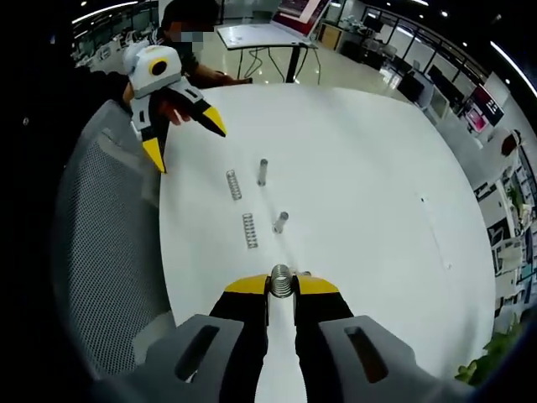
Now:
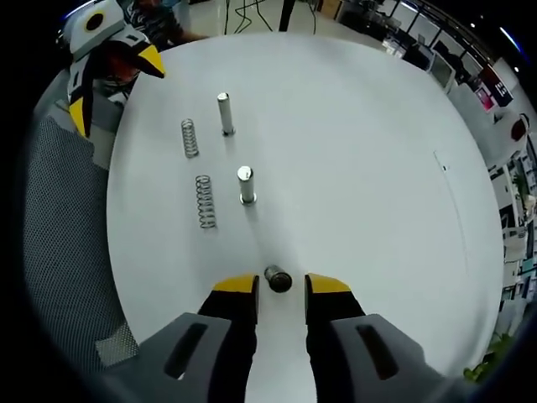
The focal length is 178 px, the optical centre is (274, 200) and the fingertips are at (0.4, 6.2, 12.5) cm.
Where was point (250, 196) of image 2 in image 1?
[281, 229]
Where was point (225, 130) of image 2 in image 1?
[261, 181]
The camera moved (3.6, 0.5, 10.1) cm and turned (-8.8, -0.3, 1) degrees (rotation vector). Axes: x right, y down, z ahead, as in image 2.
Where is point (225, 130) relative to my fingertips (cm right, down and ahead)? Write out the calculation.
Match in image 1: (261, 181)
Lens distortion: too large to triangulate
Depth by eye: about 19.1 cm
Right of the camera: about -5.8 cm
Down from the camera: about -8.1 cm
From the fingertips = (right, down, depth) - fingertips = (-5.8, -8.1, 19.1) - (0.4, 6.2, 12.5) = (-6.2, -14.3, 6.6) cm
Between the fingers? no
